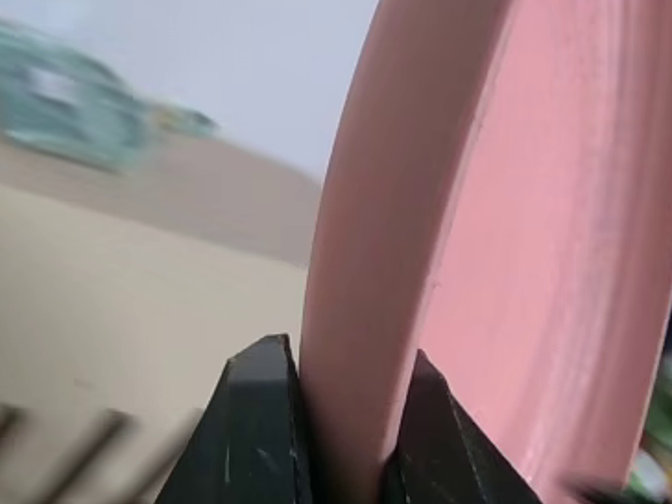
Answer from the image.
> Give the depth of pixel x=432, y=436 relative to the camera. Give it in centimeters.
7.0
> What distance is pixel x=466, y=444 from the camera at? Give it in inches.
2.8
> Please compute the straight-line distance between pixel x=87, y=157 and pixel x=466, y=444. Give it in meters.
0.510
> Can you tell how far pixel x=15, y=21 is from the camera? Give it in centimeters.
58.7
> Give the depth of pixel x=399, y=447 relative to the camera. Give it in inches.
2.7
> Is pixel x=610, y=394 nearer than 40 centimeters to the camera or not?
yes
